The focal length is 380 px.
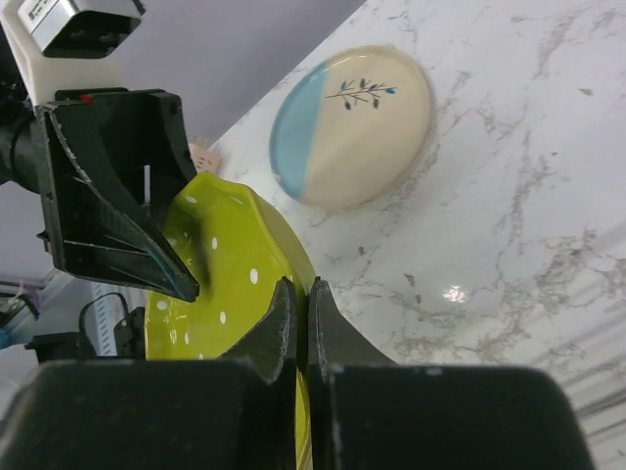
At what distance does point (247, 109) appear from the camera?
0.58m

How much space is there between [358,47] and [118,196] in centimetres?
37.5

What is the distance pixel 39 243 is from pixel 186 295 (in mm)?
631

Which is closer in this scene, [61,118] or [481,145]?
[61,118]

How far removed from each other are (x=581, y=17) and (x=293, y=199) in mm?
337

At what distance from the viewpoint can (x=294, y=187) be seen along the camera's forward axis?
0.48 meters

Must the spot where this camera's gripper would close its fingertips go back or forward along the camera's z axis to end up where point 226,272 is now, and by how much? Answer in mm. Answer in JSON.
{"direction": "forward", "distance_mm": 51}

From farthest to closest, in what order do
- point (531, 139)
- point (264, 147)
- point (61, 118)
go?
point (264, 147), point (531, 139), point (61, 118)

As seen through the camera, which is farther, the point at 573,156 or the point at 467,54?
the point at 467,54

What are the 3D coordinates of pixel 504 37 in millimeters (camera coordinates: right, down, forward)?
(198, -203, 389)

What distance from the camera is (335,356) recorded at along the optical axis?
78 millimetres

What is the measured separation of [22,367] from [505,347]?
0.47 metres

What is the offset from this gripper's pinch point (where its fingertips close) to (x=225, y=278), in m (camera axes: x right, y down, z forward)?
(-0.043, 0.002, 0.052)

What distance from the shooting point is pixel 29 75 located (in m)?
0.20

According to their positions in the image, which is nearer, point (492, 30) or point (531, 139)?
point (531, 139)

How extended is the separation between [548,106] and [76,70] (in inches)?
14.88

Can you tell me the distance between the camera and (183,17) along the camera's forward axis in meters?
0.48

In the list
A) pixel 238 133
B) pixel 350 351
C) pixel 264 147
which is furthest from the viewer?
pixel 238 133

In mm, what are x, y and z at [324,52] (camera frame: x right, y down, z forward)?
(18, -249, 517)

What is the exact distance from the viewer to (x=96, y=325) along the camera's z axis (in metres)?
0.62

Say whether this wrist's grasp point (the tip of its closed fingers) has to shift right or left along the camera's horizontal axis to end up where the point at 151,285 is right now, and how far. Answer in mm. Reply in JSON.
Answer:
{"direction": "left", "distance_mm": 91}

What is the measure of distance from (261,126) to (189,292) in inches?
14.92

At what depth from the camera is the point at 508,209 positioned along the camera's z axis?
0.35 metres

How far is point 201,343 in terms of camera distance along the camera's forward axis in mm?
219

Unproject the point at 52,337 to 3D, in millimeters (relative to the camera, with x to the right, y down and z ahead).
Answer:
(-294, 115, 430)

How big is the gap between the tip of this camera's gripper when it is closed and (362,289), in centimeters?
26.0

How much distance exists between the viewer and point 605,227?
0.996ft
